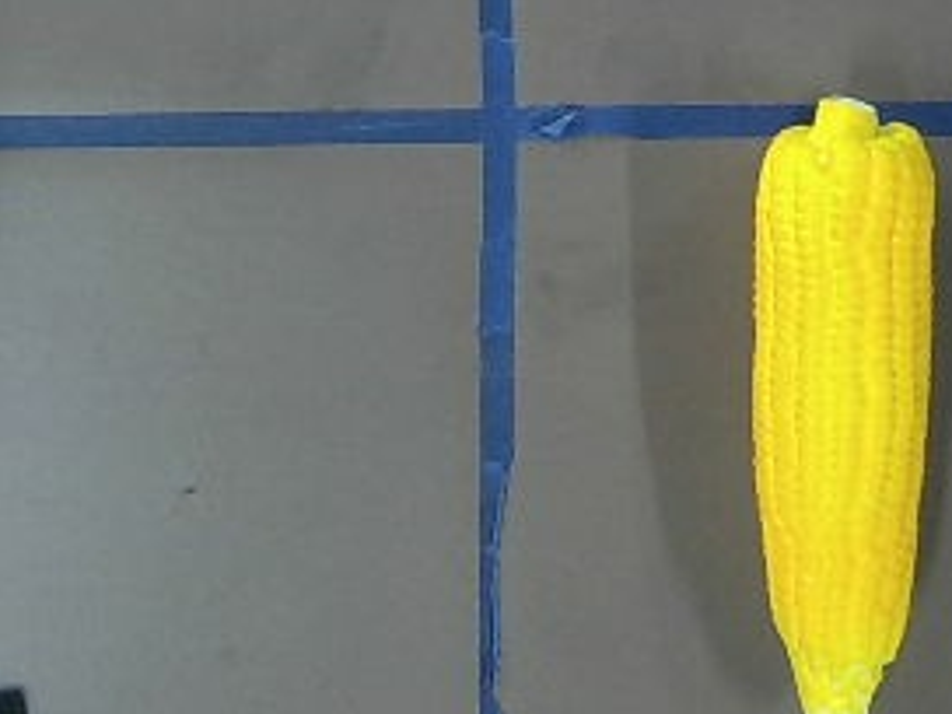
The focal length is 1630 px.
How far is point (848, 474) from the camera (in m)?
0.44
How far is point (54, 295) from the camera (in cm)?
48.2
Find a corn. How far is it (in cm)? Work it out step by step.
Pixel: (845, 201)
Endpoints: (752, 423), (924, 426)
Apparent span = sqrt((924 - 752)^2 + (426 - 423)^2) = 172 px
Real span ≈ 4.5 cm
Distance = focal length * real span / apparent span = 1630 * 4.5 / 172 = 42.6 cm
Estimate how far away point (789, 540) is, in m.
0.45
